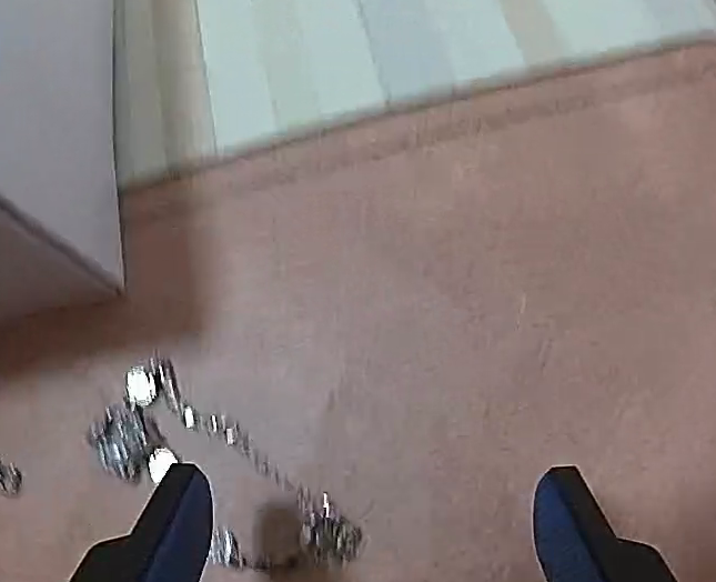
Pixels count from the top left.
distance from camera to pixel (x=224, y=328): 6.2 in
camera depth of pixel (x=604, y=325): 5.7 in
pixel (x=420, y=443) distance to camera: 5.7 in
